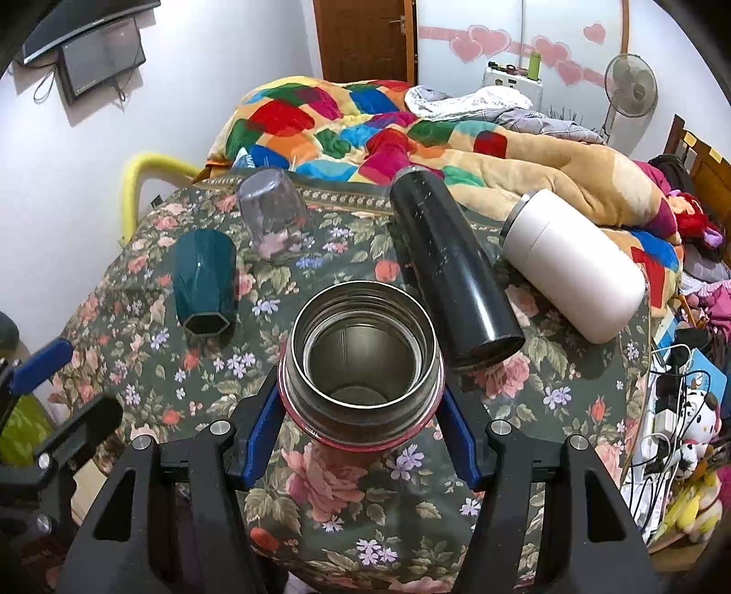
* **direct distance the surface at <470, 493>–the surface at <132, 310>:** 19.0 inches.
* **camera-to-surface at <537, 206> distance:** 7.5 inches.
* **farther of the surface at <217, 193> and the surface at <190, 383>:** The surface at <217, 193>.
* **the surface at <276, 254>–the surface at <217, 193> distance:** 15.4 inches.
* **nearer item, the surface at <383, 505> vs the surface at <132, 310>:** The surface at <383, 505>.
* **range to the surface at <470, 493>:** 6.0 inches.
